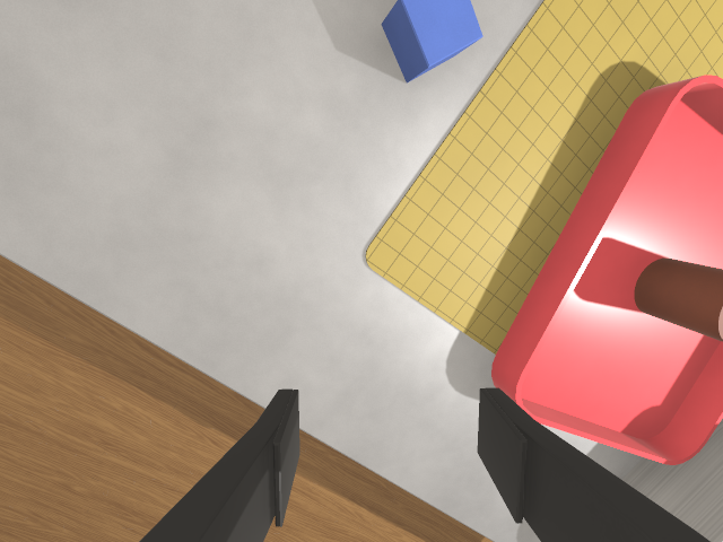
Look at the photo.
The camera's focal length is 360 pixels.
| the cylinder near column 682, row 295 distance from the block near column 429, row 33 | 27 centimetres |
| distance from camera to the tray near column 602, row 329 | 32 centimetres |
| 3D distance between the tray near column 602, row 329 and the spot at column 476, row 338 | 12 centimetres |
| camera-to-block near column 429, row 33 distance | 20 centimetres |
| the spot at column 243, row 10-the cylinder near column 682, row 295 closer to camera | the spot at column 243, row 10 |
